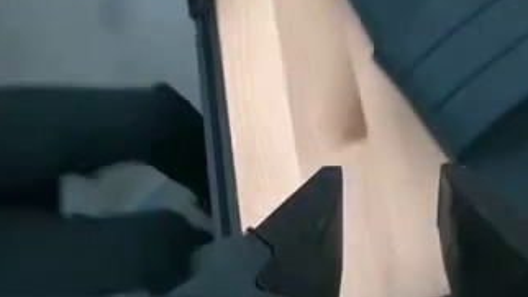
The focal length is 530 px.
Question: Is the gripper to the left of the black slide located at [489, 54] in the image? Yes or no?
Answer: yes

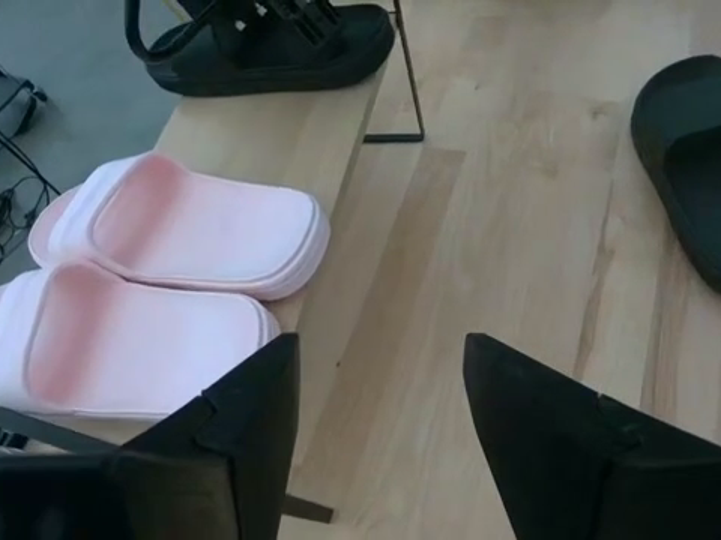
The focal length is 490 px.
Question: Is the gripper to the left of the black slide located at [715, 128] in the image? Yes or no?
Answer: yes

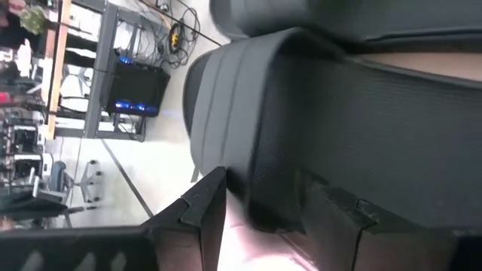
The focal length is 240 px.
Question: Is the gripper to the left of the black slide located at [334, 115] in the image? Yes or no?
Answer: yes

